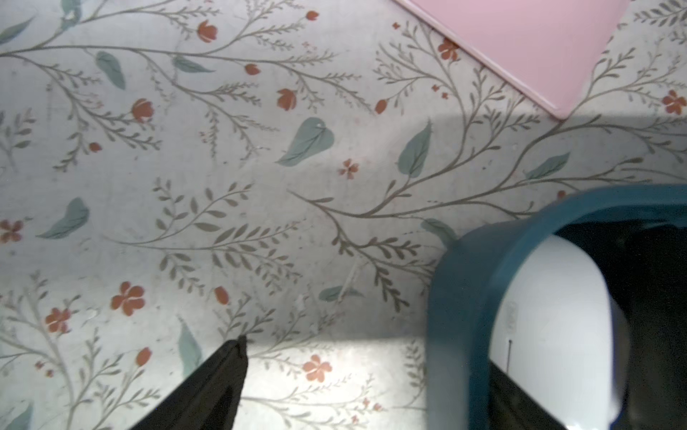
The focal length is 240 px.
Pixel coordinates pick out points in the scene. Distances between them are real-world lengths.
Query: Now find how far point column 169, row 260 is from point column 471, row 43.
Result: 19.8 cm
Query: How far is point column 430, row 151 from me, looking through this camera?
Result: 13.4 cm
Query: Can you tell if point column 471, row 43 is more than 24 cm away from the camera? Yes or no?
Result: No
